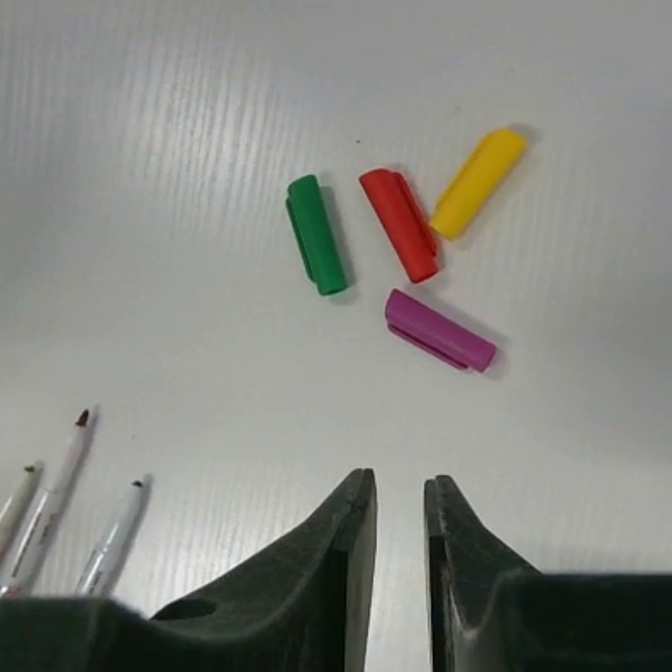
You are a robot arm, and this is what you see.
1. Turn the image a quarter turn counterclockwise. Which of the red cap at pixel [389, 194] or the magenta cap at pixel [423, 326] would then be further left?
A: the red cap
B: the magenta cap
A
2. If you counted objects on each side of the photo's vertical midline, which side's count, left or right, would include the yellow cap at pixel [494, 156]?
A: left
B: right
B
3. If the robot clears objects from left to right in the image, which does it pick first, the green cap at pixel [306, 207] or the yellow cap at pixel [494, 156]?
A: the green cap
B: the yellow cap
A
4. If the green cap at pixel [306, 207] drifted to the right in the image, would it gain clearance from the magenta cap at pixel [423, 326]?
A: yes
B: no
B
